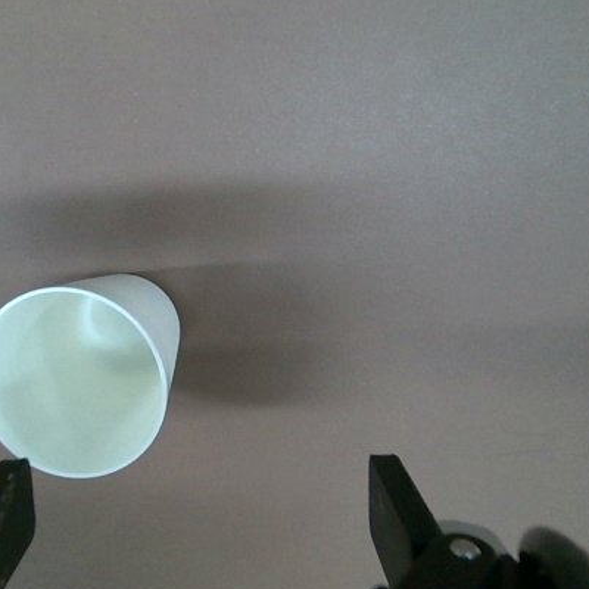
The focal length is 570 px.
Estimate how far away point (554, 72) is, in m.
0.248
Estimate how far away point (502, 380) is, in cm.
27.2
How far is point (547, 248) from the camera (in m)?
0.260
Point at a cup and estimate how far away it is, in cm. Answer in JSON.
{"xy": [75, 358], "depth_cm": 27.4}
